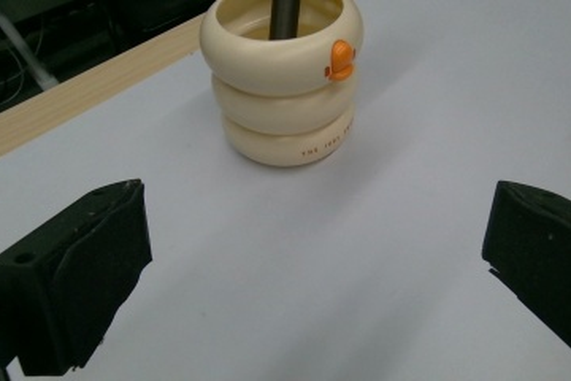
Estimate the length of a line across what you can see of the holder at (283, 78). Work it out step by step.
Physical size: about 9.2 cm
Opposite edges: (213, 83), (356, 83)
Size in pixels = 356 - 213 = 143 px
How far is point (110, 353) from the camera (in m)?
0.188
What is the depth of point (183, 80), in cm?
33.2
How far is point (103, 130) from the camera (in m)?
0.295
